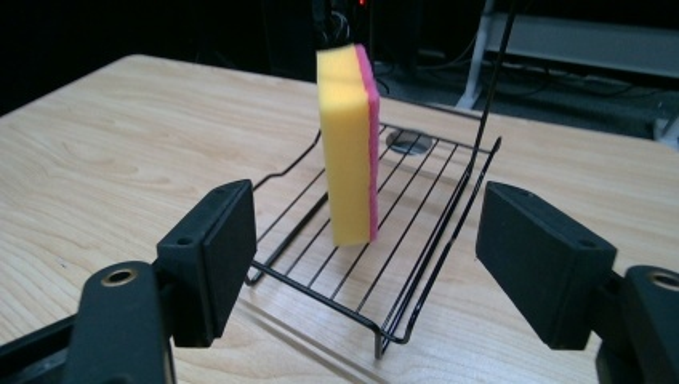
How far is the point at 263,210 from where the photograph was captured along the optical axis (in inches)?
12.63

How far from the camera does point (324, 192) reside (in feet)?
1.090

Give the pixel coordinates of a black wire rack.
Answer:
(447, 232)

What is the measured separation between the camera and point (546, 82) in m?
1.687

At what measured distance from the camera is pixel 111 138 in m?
0.433

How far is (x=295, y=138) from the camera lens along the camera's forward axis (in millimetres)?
400

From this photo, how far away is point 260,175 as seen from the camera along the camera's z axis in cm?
35.7

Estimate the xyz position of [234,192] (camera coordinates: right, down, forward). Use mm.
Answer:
(-27, 0, 90)

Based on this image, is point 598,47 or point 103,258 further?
point 598,47

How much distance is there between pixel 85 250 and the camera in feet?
0.991

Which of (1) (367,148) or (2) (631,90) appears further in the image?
(2) (631,90)

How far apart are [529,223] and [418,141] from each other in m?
0.306

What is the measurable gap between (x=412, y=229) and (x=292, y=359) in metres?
0.137

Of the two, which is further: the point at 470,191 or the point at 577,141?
the point at 577,141

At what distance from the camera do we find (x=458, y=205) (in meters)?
0.306

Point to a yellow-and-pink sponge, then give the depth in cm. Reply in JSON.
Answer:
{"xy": [351, 144], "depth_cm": 18.3}

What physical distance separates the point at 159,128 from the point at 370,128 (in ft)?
1.182

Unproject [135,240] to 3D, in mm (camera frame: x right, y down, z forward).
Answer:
(-179, 43, 305)

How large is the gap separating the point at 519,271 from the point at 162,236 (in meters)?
0.300
